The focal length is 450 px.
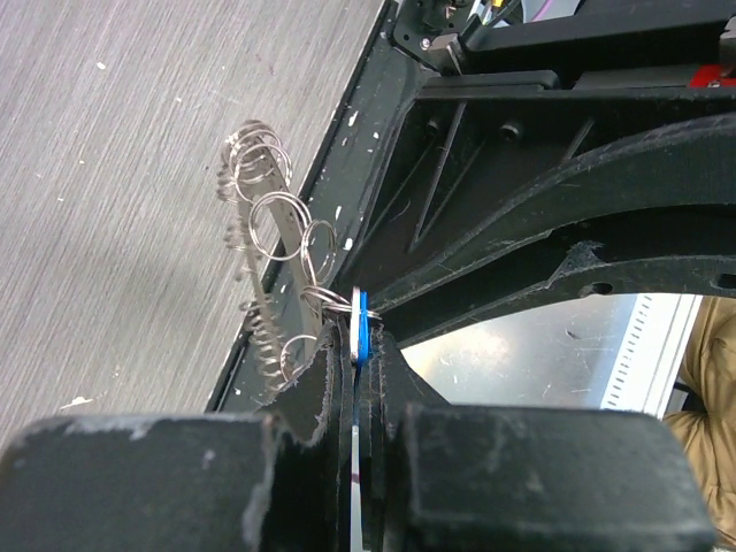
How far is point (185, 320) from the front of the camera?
15.78 inches

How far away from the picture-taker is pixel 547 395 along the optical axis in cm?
56.3

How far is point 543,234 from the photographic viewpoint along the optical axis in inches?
4.78

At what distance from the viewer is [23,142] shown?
0.348 metres

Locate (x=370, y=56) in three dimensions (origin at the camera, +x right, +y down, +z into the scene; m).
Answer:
(0.002, -0.222, 0.450)

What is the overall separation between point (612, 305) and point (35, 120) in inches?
25.77

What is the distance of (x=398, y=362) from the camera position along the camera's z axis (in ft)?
0.347

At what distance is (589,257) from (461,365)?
1.298 ft

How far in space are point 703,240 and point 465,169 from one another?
6.6 cm

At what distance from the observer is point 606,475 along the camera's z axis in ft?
0.103

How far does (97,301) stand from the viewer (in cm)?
37.4

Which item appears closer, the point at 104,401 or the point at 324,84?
the point at 104,401

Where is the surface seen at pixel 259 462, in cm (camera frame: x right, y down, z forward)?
(-0.8, 1.4, 3.4)

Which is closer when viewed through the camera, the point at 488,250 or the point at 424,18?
the point at 488,250

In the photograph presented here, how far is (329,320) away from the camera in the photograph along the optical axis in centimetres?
14.3

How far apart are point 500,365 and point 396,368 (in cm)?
46.3

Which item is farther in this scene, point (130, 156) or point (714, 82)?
point (130, 156)

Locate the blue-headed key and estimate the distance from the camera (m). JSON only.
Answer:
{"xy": [361, 321], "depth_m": 0.122}
